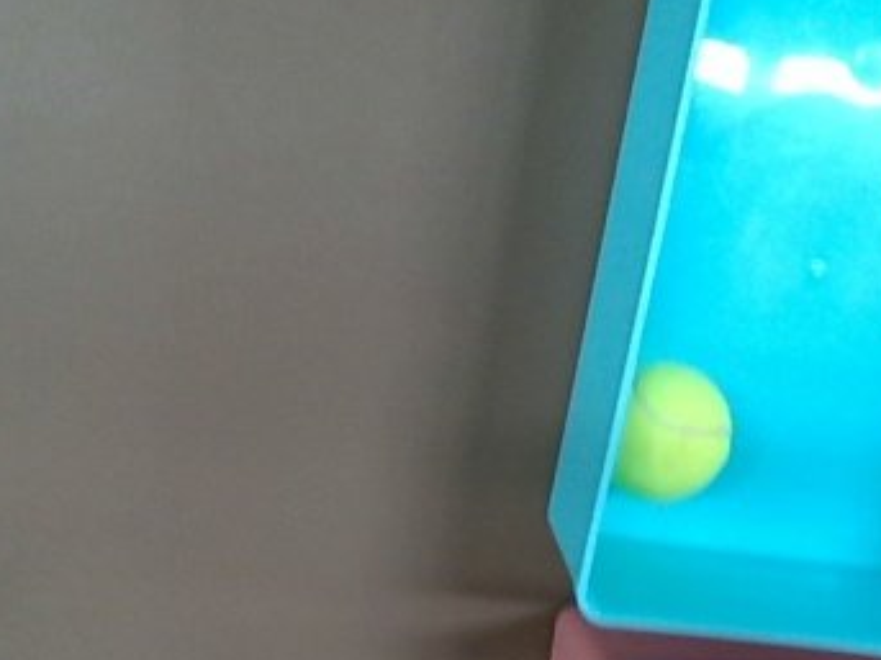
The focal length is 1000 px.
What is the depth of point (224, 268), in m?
0.49
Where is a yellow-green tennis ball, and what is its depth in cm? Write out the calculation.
Position in the image: (679, 422)
Endpoints: (662, 500), (693, 370)
Size in the image = √((693 − 662)² + (500 − 370)²) = 134 px
Real size ≈ 6.3 cm
Distance = focal length × real size / size in the image = 1000 × 6.3 / 134 = 47.0 cm
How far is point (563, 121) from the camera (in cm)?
47.6
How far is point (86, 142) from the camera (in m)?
0.47
